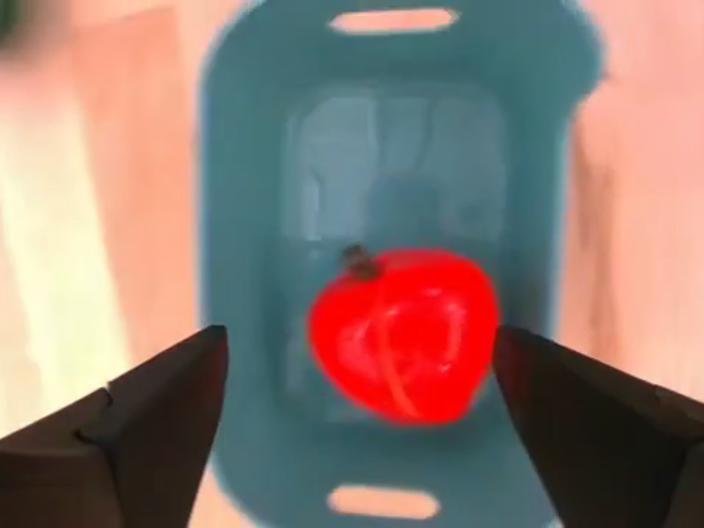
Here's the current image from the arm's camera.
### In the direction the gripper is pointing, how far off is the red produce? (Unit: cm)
2.1 cm

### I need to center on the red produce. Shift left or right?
right

